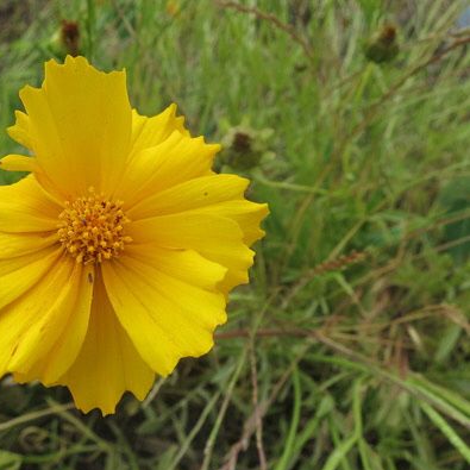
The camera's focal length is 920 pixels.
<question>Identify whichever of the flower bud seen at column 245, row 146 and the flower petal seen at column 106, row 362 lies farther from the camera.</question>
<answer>The flower bud.</answer>
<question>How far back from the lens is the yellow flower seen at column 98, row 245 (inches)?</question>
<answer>Approx. 6.2 inches.</answer>
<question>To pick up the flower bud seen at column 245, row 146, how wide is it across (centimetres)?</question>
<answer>Approx. 1.1 centimetres.</answer>
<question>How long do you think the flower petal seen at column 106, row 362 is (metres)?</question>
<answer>Approx. 0.024 metres.</answer>
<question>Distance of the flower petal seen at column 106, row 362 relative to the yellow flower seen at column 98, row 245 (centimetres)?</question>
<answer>Approx. 2.0 centimetres.</answer>
